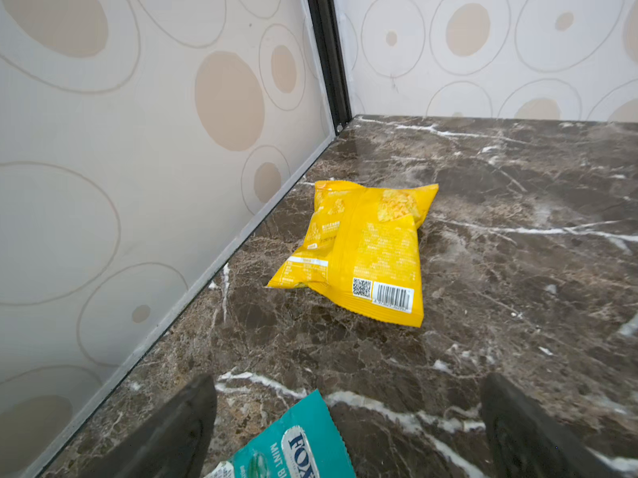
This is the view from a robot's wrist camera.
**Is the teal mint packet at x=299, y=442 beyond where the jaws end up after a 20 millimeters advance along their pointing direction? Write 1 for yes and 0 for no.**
1

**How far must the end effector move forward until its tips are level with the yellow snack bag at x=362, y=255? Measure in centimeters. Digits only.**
12.6

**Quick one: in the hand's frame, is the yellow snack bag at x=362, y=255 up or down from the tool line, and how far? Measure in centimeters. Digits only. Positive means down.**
2.1

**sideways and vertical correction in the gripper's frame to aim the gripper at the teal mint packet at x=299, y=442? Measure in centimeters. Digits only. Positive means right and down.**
(-2.8, 8.8)

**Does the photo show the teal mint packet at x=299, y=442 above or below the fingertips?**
below

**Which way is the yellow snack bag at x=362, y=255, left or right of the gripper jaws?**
right

